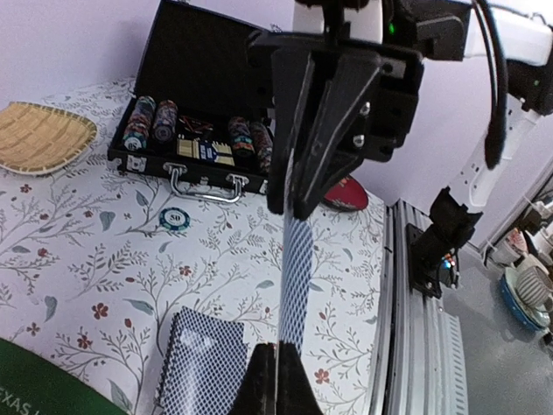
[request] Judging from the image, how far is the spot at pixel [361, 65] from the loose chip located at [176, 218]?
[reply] 30.0cm
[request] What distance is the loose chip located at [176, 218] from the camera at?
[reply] 36.1cm
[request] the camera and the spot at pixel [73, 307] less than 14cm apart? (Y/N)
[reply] N
